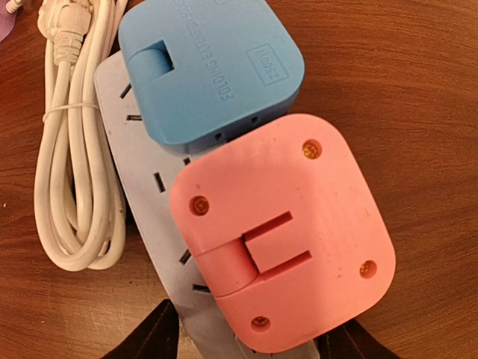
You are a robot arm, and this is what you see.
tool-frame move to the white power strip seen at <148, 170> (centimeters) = 4 left, 5 up and 2 forward
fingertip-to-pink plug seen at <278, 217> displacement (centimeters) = 1 right, 5 up and 0 back
